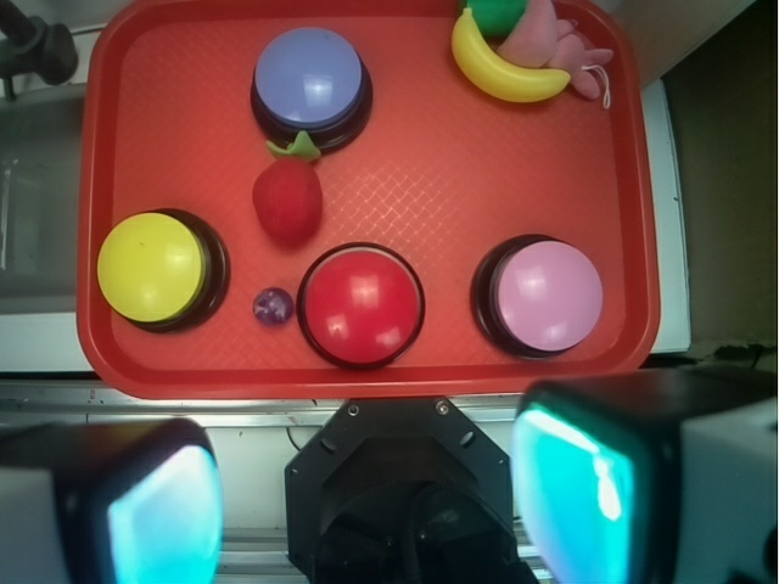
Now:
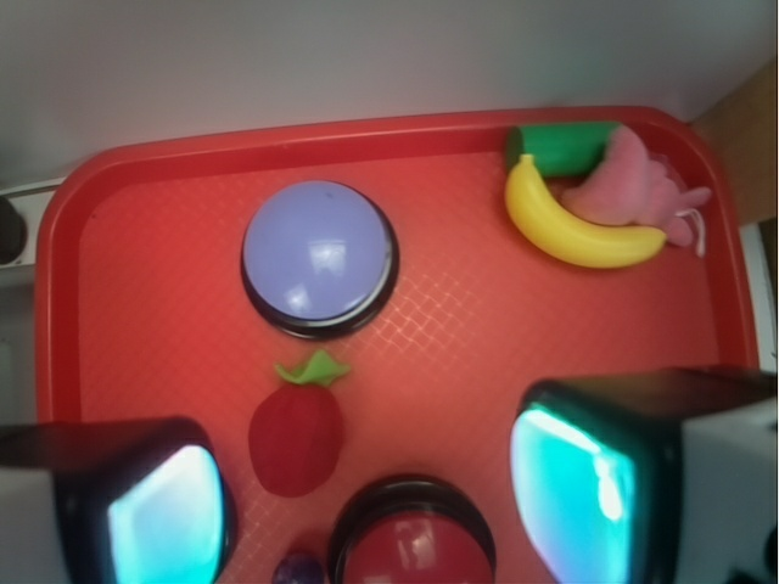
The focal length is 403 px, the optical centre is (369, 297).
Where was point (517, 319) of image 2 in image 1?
[457, 141]
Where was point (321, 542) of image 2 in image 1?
[297, 293]
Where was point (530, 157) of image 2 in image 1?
[469, 10]
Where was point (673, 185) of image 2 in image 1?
[579, 40]
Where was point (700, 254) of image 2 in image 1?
[606, 108]
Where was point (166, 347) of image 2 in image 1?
[185, 143]
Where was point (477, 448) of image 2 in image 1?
[420, 233]
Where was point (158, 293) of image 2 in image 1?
[182, 104]
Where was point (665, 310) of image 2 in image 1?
[574, 147]
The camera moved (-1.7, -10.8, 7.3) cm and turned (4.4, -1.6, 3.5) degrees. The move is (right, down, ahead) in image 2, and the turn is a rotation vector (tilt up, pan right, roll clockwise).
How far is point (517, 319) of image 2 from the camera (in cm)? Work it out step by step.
Same point in image 1: (457, 141)
Lens distortion: small
Corrected for the turn = (457, 141) rotated by (-4.4, 1.6, -3.5) degrees = (458, 170)
Shift in y = 170 - 319 = -149 px
Pixels from centre = 170 - 297 = -127 px
Depth = (focal length × move down - pixels from centre × move ahead) / shift = (403 × (-10.8) - (-127) × 7.3) / (-149) = (-4352.4 - (-927.1)) / (-149) = -3425.3 / (-149) = 23.0 cm
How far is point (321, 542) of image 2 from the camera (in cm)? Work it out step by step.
Same point in image 1: (297, 293)
Lens distortion: small
Corrected for the turn = (297, 293) rotated by (-4.4, 1.6, -3.5) degrees = (309, 328)
Shift in y = 328 - 542 = -214 px
Pixels from centre = 328 - 297 = 31 px
Depth = (focal length × move down - pixels from centre × move ahead) / shift = (403 × (-10.8) - 31 × 7.3) / (-214) = (-4352.4 - 226.3) / (-214) = -4578.7 / (-214) = 21.4 cm
